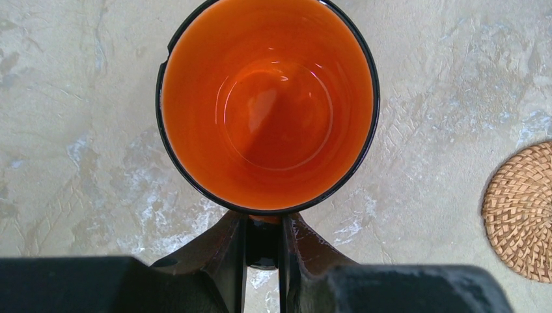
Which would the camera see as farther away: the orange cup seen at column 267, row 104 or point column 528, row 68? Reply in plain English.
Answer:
I think point column 528, row 68.
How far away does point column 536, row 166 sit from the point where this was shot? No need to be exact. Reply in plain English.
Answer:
8 inches, roughly.
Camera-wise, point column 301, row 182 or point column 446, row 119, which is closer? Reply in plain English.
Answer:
Point column 301, row 182 is closer to the camera.
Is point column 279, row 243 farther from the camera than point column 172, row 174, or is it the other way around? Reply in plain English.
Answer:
Point column 172, row 174, it's more distant.
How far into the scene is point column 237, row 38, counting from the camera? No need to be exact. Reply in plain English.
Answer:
5 inches, roughly.
